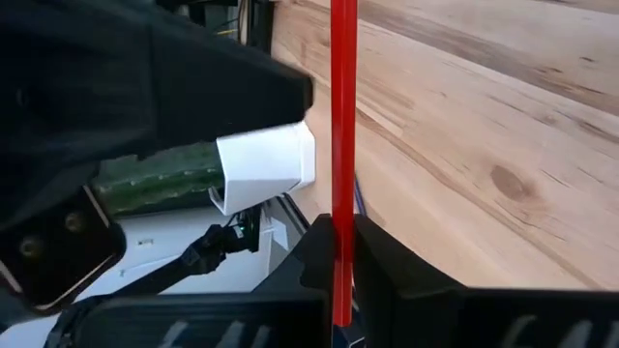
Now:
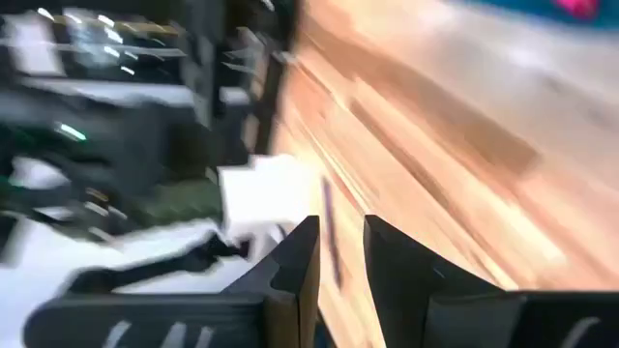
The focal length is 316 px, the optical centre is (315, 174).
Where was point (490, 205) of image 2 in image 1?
[603, 35]
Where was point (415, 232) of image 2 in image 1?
[473, 130]
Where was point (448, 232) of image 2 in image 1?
[528, 108]
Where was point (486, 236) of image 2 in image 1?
[598, 85]
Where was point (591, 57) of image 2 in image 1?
out of view
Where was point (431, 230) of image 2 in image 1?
[500, 116]
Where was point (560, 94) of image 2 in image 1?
out of view
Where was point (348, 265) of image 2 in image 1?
[380, 212]
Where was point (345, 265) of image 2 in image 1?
[376, 213]
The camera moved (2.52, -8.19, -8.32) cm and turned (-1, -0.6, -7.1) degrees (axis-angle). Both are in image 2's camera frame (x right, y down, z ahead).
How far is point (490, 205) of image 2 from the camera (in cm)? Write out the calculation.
Same point in image 1: (603, 35)
Lens distortion: small
With the camera's turn undone = (603, 35) rotated by (1, 0.6, 7.1) degrees = (627, 65)
Disparity in y = 65 - 205 = -140 px
Pixels from centre = 65 - 174 = -109 px
Depth = (focal length * move down - pixels from centre * move ahead) / disparity = (316 * (-8.19) - (-109) * (-8.32)) / (-140) = (-2588.04 - 906.88) / (-140) = -3494.92 / (-140) = 25.0 cm
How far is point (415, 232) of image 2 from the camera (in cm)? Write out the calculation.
Same point in image 1: (473, 130)
Lens distortion: small
With the camera's turn undone = (473, 130) rotated by (1, 0.6, 7.1) degrees = (482, 144)
Disparity in y = 144 - 232 = -88 px
Pixels from centre = 144 - 174 = -30 px
Depth = (focal length * move down - pixels from centre * move ahead) / disparity = (316 * (-8.19) - (-30) * (-8.32)) / (-88) = (-2588.04 - 249.6) / (-88) = -2837.64 / (-88) = 32.2 cm
